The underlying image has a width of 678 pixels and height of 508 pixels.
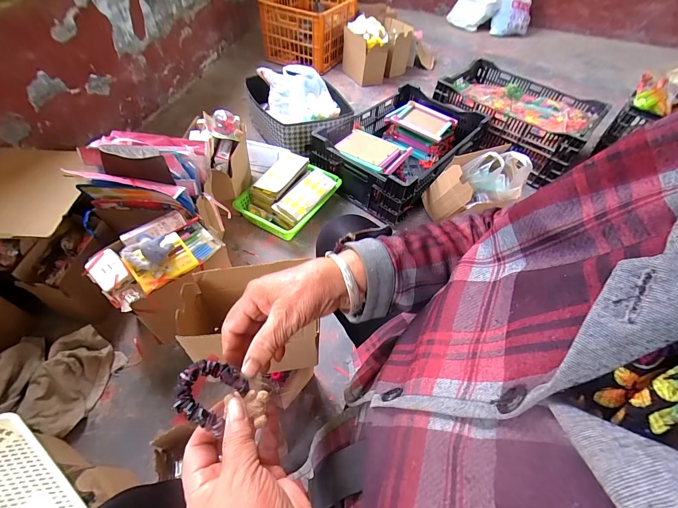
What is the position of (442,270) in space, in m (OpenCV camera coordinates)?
(0.104, 0.016, 0.312)

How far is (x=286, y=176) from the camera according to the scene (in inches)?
40.67

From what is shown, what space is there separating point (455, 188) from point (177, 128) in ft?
4.143

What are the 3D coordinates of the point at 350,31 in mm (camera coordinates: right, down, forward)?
(61, -1151, 1619)

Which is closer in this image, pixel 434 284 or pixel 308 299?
pixel 308 299

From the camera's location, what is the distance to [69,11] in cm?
103.6

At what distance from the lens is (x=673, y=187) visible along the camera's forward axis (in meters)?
0.162

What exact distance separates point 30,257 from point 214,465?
0.762 m

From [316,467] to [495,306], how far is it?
236 mm

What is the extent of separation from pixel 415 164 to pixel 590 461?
1292mm

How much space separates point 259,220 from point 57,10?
36.54 inches

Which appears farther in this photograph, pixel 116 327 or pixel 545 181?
pixel 545 181

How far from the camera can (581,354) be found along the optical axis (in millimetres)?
126

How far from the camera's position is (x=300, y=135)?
1166 mm

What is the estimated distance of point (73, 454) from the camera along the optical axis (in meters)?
0.619

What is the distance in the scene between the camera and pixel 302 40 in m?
1.864

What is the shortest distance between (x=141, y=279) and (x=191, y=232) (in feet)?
0.514

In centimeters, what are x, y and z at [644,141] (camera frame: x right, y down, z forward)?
(17.7, -6.5, 18.1)

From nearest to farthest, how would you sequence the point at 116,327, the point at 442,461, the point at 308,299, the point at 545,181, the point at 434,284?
the point at 442,461 < the point at 308,299 < the point at 434,284 < the point at 116,327 < the point at 545,181

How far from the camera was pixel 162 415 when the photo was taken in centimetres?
69.3

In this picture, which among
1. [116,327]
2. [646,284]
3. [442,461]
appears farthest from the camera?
[116,327]

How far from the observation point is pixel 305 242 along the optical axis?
1.034 m

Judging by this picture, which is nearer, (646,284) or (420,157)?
(646,284)
